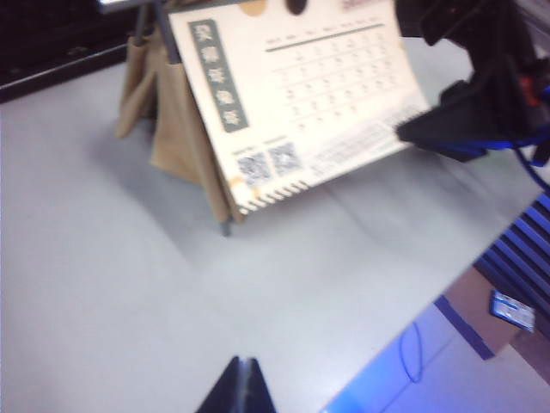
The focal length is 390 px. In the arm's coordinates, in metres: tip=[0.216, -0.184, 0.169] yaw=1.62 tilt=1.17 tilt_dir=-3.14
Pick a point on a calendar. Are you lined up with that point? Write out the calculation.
Calendar: at (304, 95)
Going straight down, the gripper lands: below the picture
Error right in the picture ~ 0.028 m
Error up in the picture ~ 0.190 m
Picture right, in the arm's axes = (cos(yaw), sin(yaw)) = (cos(1.62), sin(1.62)) = (-0.049, 0.999)
Picture up, in the arm's axes = (-sin(yaw), cos(yaw)) = (-0.999, -0.049)
Move = error right * picture right + error up * picture up = 0.028 * (-0.049, 0.999) + 0.190 * (-0.999, -0.049) = (-0.191, 0.019) m
Target = tip + move = (0.216, -0.184) + (-0.191, 0.019) = (0.025, -0.165) m
Distance to move = sqrt((-0.191)**2 + 0.019**2) = 0.192 m
Lined up (within 0.02 m)? 0.192 >= 0.02, so no
